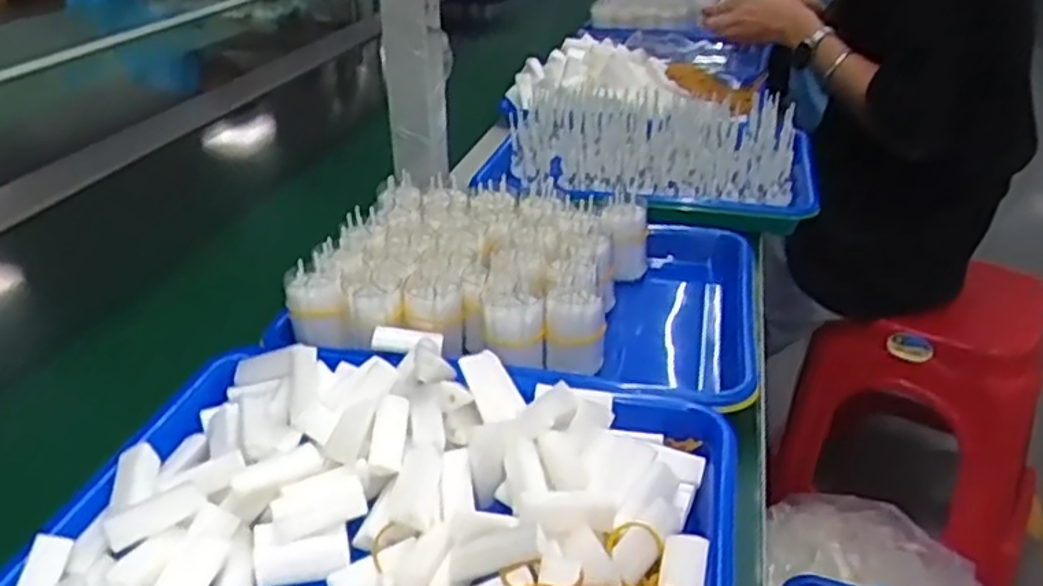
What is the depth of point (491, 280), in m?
0.573
